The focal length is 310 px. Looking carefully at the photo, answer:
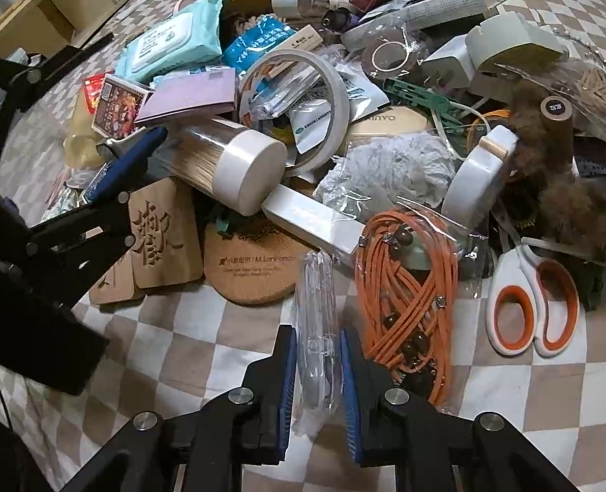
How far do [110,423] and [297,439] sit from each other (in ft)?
0.51

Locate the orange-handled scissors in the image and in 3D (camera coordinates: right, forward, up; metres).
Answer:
(534, 308), at (0.120, 0.129, -0.032)

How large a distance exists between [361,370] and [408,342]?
50mm

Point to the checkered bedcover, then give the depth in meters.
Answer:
(547, 415), 0.110 meters

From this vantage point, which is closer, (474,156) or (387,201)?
(474,156)

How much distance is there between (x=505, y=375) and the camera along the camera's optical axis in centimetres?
12.8

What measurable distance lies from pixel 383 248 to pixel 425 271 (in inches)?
0.89

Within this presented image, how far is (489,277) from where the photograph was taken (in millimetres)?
149

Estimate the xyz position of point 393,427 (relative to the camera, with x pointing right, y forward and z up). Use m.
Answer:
(0.022, 0.068, -0.046)

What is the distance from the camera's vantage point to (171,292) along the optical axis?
0.21 m

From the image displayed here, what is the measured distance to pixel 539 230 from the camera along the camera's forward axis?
0.465ft

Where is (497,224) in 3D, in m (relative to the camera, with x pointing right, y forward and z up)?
(0.109, 0.152, 0.013)

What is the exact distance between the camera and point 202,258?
20.7cm

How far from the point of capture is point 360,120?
0.591ft

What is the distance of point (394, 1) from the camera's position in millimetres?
212

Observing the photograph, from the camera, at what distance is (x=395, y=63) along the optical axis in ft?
0.60

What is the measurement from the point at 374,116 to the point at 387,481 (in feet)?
0.68

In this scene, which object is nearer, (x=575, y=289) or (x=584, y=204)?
(x=584, y=204)

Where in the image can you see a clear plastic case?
[316, 324]

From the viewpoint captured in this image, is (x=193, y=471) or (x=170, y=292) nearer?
(x=193, y=471)
